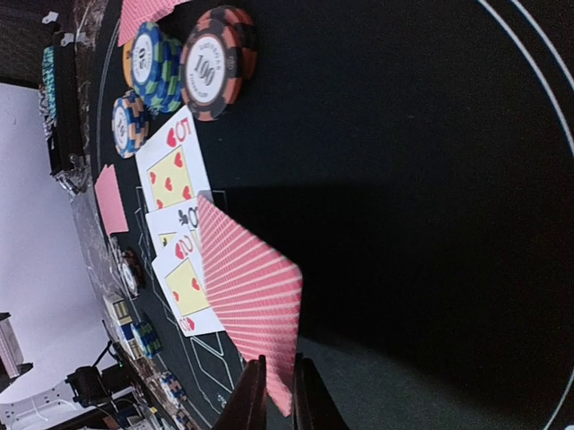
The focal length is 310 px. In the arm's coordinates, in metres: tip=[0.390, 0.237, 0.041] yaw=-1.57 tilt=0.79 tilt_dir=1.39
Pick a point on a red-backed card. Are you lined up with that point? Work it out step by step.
Red-backed card: pixel (254, 286)
Spot straight below the gripper: (323, 339)
Gap right in the image ≈ -0.019 m
Gap up in the image ≈ 0.023 m
Image right, in the arm's axes = (cos(yaw), sin(yaw)) = (cos(-1.57), sin(-1.57)) = (0.001, -1.000)
Image up, in the arm's axes = (-sin(yaw), cos(yaw)) = (1.000, 0.001)
Move = gap right × image right + gap up × image up = -0.019 × (0.001, -1.000) + 0.023 × (1.000, 0.001) = (0.023, 0.019) m
Target = tip + move = (0.390, 0.237) + (0.023, 0.019) = (0.413, 0.256) m
Distance to move = √(0.023² + 0.019²) = 0.030 m
Lined up (within 0.02 m)? 0.030 ≥ 0.02, so no
